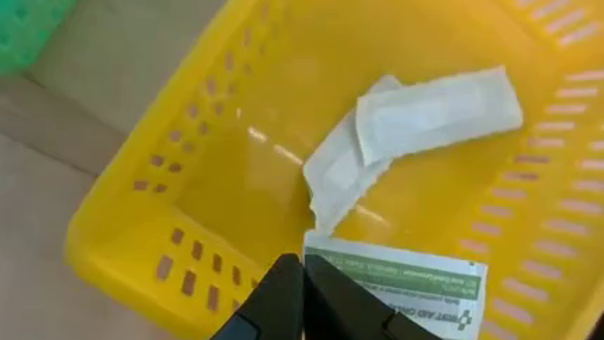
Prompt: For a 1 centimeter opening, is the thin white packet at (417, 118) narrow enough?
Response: No.

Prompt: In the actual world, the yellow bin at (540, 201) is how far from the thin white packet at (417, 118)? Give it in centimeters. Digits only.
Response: 4.6

